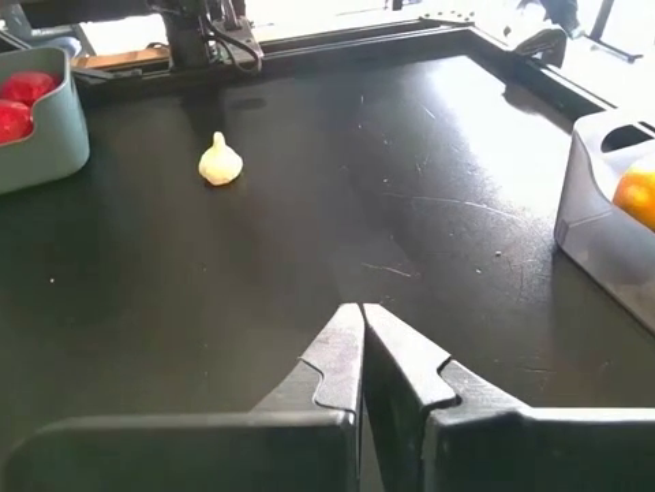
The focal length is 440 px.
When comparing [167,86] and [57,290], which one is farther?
[167,86]

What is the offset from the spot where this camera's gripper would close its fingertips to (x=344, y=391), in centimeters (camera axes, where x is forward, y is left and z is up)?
(-4.5, 0.7, -0.2)

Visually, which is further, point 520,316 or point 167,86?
point 167,86

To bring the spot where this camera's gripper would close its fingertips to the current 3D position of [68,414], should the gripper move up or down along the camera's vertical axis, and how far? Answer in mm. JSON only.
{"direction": "down", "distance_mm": 71}

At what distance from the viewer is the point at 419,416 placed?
6.2 centimetres

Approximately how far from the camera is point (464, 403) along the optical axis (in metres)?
0.060

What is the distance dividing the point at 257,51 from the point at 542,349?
0.472 meters

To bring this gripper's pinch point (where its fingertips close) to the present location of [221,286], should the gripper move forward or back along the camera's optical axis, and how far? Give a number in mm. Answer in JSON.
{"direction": "forward", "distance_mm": 188}

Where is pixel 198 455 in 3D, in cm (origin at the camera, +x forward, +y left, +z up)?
(3.4, 1.0, -1.6)

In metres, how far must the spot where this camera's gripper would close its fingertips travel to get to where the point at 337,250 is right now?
0.208

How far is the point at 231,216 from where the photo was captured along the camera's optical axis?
0.353 meters

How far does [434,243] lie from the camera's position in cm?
31.7

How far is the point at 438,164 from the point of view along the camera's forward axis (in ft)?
1.290

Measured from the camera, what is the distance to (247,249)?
1.058 ft

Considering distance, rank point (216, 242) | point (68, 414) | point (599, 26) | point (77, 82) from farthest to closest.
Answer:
point (599, 26)
point (77, 82)
point (216, 242)
point (68, 414)

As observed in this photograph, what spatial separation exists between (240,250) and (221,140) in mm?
113

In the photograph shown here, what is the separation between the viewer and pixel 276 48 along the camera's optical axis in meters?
0.578

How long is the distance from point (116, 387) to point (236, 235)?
13.5 centimetres

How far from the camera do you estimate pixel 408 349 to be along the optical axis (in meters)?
0.078

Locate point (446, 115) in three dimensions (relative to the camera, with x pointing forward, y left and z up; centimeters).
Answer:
(46.1, -12.4, 13.6)

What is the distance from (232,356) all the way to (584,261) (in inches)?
8.98

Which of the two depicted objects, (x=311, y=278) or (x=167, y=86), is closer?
(x=311, y=278)

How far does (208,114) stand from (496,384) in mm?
408

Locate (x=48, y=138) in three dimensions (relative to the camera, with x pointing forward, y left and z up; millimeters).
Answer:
(355, 227, 87)

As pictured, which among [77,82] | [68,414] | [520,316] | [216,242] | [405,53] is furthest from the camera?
[405,53]

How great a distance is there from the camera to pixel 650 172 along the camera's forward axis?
0.284 m

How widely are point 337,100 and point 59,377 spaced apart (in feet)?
1.268
